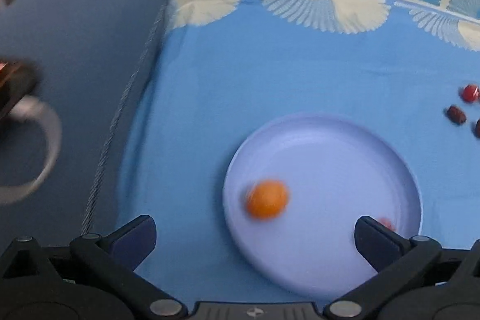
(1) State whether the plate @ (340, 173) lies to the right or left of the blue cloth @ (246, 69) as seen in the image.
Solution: Right.
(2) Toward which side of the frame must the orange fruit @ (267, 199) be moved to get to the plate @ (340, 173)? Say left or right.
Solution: Right.
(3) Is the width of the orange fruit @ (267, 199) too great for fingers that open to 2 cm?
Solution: Yes.
